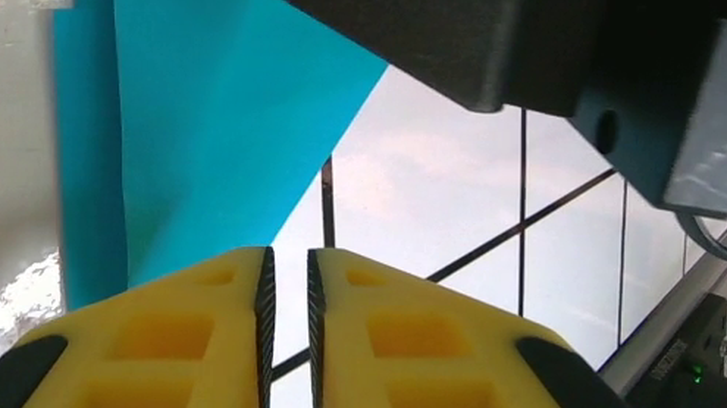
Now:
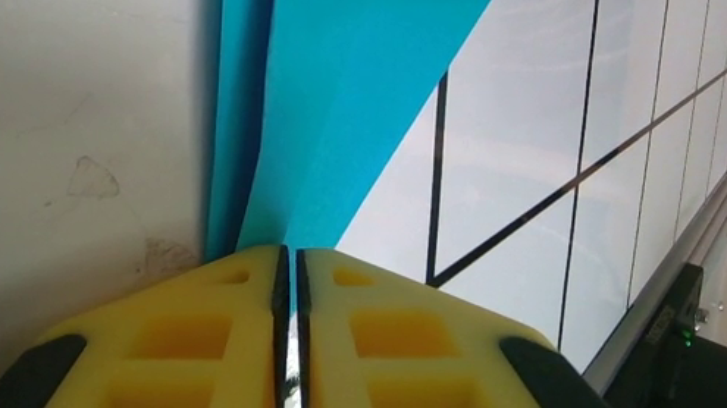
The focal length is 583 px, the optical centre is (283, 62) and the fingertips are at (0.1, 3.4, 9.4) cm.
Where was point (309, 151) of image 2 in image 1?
[173, 237]
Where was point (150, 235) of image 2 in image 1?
[19, 311]
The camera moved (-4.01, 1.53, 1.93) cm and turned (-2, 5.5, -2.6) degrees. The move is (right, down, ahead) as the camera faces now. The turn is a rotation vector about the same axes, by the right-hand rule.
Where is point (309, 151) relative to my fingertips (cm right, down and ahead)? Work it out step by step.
Match in image 1: (173, 237)
Lens distortion: small
Without the rotation = (173, 237) rotated by (2, -5.5, 2.6) degrees = (108, 212)
Parallax in x = 108 - 309 = -201 px
Pixels from centre = 108 - 283 = -175 px
Depth = (focal length · move right - pixels from centre · move ahead) / parallax = (583 · (-4.01) - (-175) · 1.93) / (-201) = (-2337.83 - (-337.75)) / (-201) = -2000.08 / (-201) = 10.0 cm
Right of the camera = (x - centre x) · depth / focal length = (309 - 283) · 10.0 / 583 = 0.4 cm
Down from the camera = (y - centre y) · depth / focal length = (151 - 62) · 10.0 / 583 = 1.5 cm
Offset = (right, down, depth) - fingertips = (0.4, 1.5, 10.0) - (0.1, 3.4, 9.4) = (0.3, -1.9, 0.6) cm
Is that point where the fingertips would close? maybe
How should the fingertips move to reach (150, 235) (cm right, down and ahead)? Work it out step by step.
Match in image 1: (19, 311)
Lens distortion: small
Without the rotation = (19, 311) rotated by (2, -5.5, 2.6) degrees = (-59, 285)
Parallax in x = -59 - 150 = -209 px
Pixels from centre = -59 - 283 = -342 px
Depth = (focal length · move right - pixels from centre · move ahead) / parallax = (583 · (-4.01) - (-342) · 1.93) / (-209) = (-2337.83 - (-660.06)) / (-209) = -1677.77 / (-209) = 8.0 cm
Right of the camera = (x - centre x) · depth / focal length = (150 - 283) · 8.0 / 583 = -1.8 cm
Down from the camera = (y - centre y) · depth / focal length = (235 - 62) · 8.0 / 583 = 2.4 cm
Offset = (right, down, depth) - fingertips = (-1.8, 2.4, 8.0) - (0.1, 3.4, 9.4) = (-1.9, -1.0, -1.4) cm
Is that point where the fingertips would close? maybe
